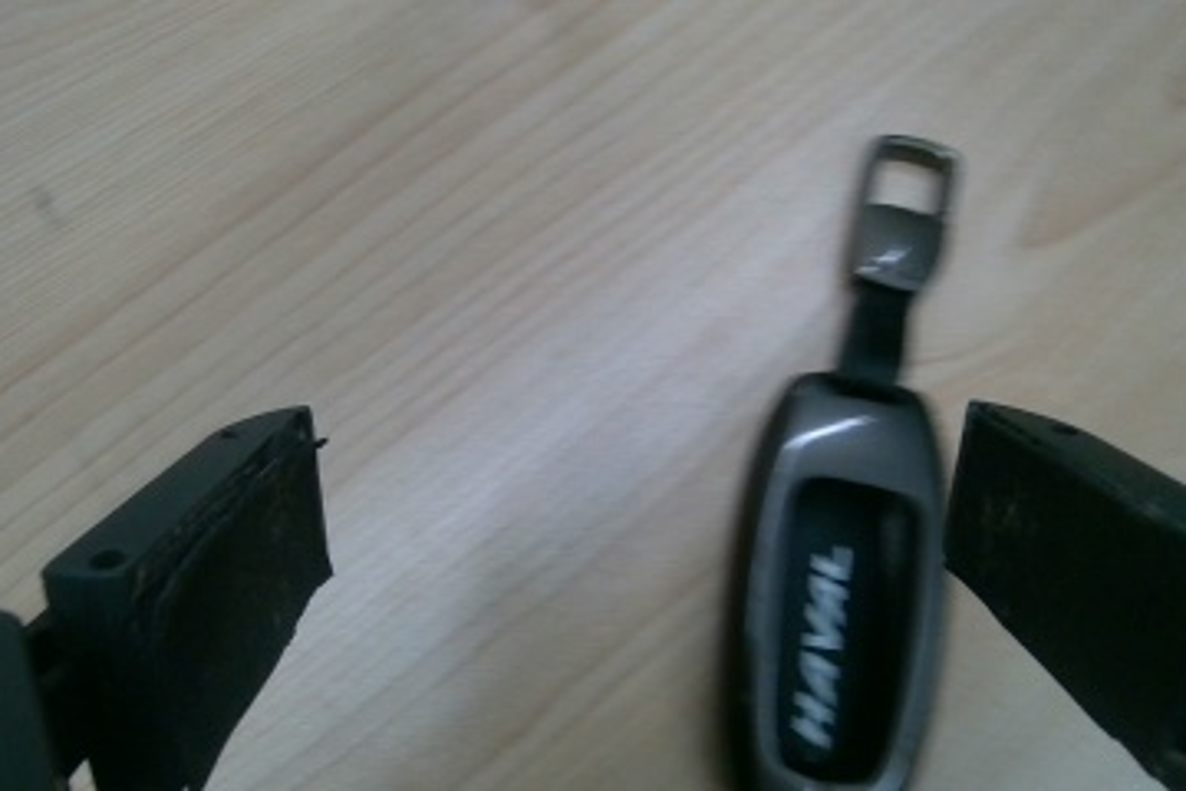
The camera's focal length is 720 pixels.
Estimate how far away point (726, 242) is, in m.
0.170
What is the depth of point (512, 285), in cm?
17.2
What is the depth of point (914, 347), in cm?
15.9
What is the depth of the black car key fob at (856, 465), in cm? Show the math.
Actual size ≈ 3.4 cm
Opposite edges: (758, 459), (939, 471)
Size in pixels = √((939 - 758)² + (471 - 459)²) = 181 px
Distance = focal length · actual size / size in pixels = 720 · 3.4 / 181 = 13.5 cm
